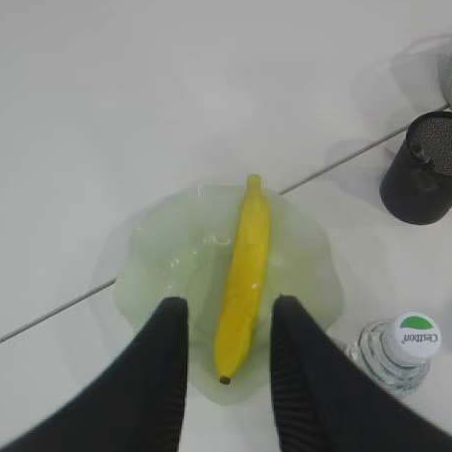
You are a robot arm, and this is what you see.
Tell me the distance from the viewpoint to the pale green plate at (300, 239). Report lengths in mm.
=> Approx. 516 mm.
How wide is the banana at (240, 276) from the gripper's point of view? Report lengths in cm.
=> Approx. 3.9 cm.
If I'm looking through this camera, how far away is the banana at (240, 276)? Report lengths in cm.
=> Approx. 49.7 cm.
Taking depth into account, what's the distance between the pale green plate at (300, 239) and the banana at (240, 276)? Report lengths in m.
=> Approx. 0.076 m.
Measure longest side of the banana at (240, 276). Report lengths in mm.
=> Approx. 190 mm.
